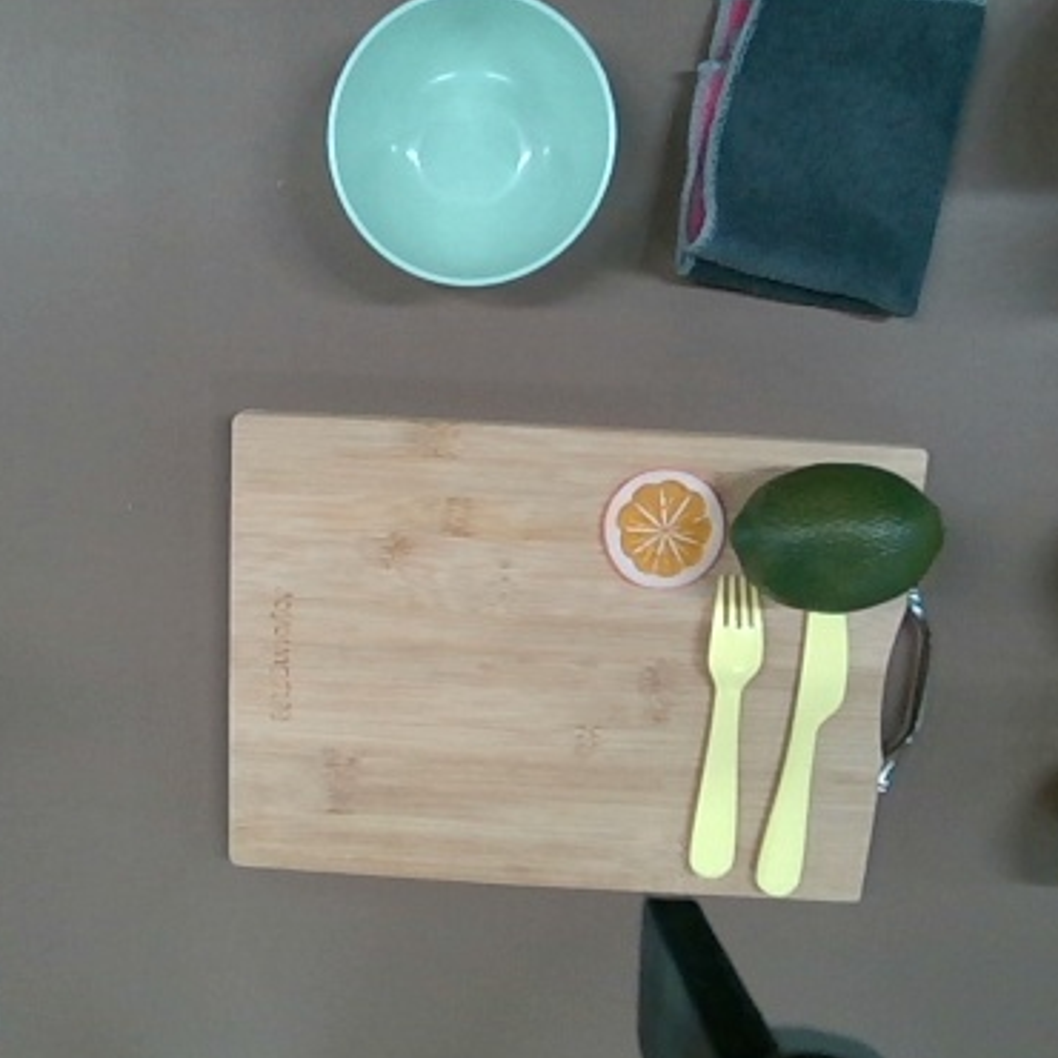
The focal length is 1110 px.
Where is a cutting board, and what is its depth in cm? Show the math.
Location: (450, 661)
Opposite edges: (553, 884), (580, 430)
Size in the image = √((580 − 553)² + (884 − 430)²) = 455 px
Physical size ≈ 23.7 cm
Depth = focal length × physical size / size in the image = 1110 × 23.7 / 455 = 57.8 cm
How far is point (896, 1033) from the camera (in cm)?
59.1
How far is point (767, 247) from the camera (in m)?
0.483
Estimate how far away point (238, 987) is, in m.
0.606
